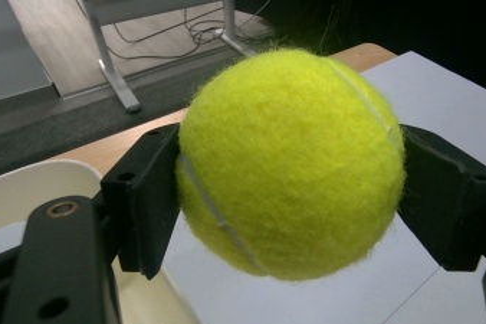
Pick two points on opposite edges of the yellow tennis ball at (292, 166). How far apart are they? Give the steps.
Actual size ~ 6.9 cm
Edges: (182, 125), (396, 205)
Size in the image = sqrt((396 - 182)**2 + (205 - 125)**2) = 228 px
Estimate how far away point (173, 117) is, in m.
0.483
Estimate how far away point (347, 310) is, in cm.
27.9
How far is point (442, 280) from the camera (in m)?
0.306
